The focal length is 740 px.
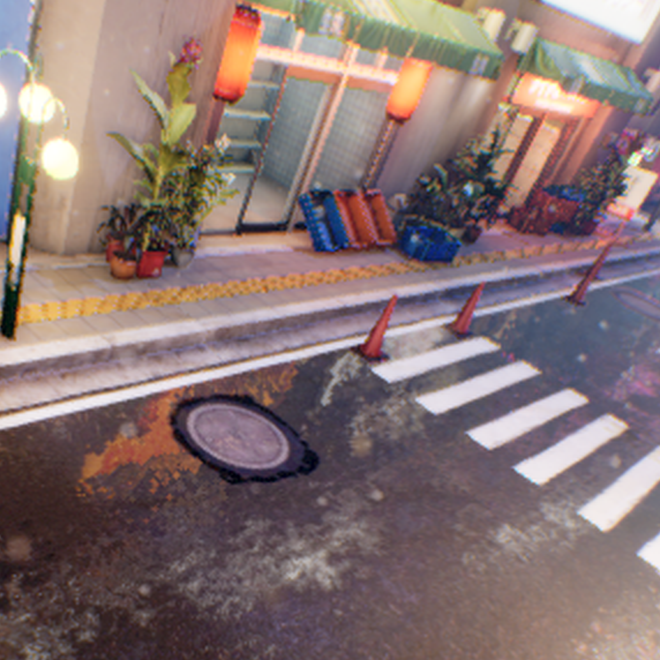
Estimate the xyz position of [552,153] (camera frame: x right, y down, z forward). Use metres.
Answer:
(5.04, -3.85, 19.84)

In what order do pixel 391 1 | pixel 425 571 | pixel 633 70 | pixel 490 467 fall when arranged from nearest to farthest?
pixel 425 571 → pixel 490 467 → pixel 391 1 → pixel 633 70

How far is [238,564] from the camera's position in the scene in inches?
220

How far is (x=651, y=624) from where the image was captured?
7002mm

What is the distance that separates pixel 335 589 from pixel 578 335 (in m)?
9.61

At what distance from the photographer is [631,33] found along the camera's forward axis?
60.8 ft

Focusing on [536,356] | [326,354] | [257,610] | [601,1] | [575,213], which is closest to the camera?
[257,610]

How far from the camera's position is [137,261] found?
28.0ft

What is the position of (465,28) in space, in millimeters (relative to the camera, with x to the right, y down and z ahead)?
(1885, -4338, 12918)

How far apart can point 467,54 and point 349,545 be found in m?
8.32

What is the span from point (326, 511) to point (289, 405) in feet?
5.80

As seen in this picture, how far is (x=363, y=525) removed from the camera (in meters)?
6.69

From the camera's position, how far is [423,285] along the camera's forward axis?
12913mm

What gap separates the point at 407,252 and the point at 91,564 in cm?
1004

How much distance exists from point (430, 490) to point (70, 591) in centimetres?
410

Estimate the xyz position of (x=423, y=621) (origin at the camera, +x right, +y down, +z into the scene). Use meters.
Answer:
(0.76, 2.38, 5.81)

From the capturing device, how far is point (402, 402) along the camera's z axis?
9.25 metres

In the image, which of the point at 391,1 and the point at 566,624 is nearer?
the point at 566,624

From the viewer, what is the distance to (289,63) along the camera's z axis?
35.8ft

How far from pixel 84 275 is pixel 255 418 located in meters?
2.82

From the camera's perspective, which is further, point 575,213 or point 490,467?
point 575,213

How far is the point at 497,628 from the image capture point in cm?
608
